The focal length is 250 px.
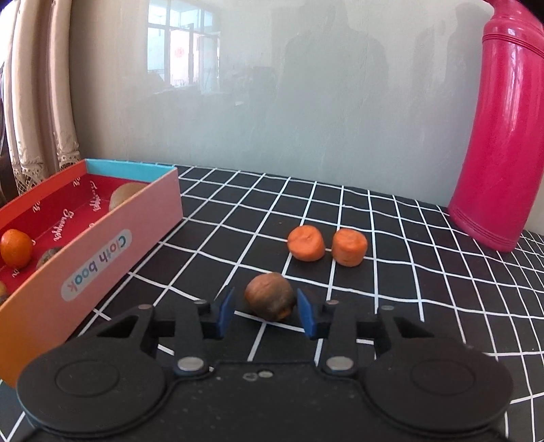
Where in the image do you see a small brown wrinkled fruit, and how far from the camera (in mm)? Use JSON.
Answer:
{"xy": [270, 301], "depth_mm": 149}

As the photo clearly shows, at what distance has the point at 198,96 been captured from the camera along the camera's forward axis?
1.254 feet

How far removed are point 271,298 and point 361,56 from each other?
348 millimetres

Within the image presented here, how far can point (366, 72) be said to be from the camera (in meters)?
0.294

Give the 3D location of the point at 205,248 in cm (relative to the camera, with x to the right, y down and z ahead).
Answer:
(-5.5, 1.5, 22.7)

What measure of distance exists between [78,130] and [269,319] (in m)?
0.676

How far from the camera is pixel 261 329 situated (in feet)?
0.522

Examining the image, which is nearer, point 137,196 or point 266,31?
point 137,196

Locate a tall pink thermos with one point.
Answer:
(503, 136)

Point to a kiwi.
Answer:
[126, 196]

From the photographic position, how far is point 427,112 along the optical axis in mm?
292

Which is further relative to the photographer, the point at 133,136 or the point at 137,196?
the point at 133,136

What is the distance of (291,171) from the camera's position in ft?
1.341

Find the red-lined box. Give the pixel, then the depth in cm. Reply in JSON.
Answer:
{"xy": [102, 252], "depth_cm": 15.7}

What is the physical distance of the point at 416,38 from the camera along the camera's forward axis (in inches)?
9.29

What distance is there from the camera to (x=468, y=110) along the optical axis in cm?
26.2

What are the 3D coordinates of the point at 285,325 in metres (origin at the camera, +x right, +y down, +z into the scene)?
(0.013, 0.063, 0.163)

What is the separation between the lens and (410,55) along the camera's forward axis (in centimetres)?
25.5

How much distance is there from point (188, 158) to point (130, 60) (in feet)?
0.832

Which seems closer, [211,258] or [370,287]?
[370,287]

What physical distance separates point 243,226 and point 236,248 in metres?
0.036
